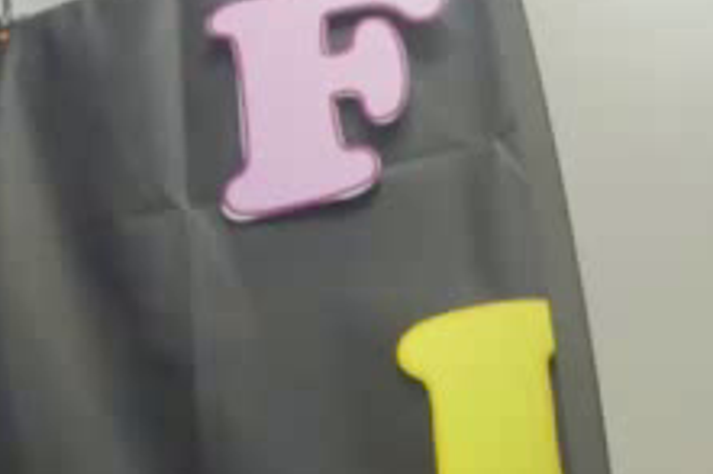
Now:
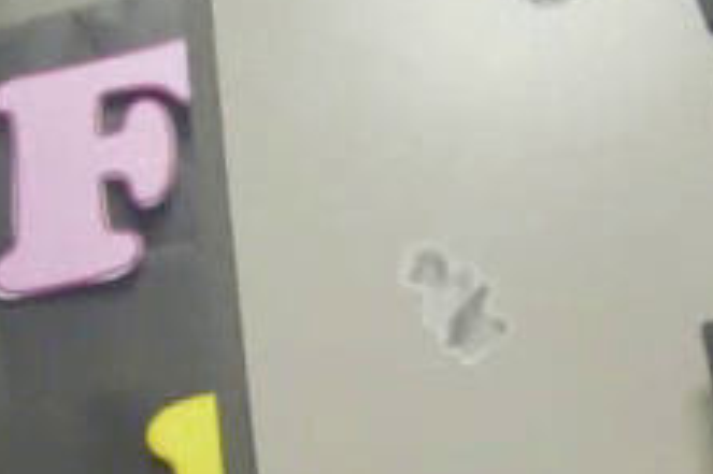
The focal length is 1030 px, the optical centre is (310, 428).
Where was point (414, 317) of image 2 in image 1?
out of view
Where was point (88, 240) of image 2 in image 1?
[323, 159]
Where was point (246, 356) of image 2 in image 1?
[574, 238]
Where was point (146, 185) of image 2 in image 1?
[380, 102]
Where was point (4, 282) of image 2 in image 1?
[237, 204]
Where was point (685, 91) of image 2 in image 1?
out of view
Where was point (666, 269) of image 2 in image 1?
out of view
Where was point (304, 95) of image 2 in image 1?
out of view
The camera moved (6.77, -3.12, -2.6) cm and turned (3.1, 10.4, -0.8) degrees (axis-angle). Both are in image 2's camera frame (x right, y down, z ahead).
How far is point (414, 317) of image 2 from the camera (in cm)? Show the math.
Match in image 1: out of view, so can't triangulate
Depth by eye ≈ 46.7 cm
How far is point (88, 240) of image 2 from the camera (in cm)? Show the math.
Match in image 1: (323, 159)
Lens distortion: too large to triangulate
Depth by eye ≈ 108.2 cm
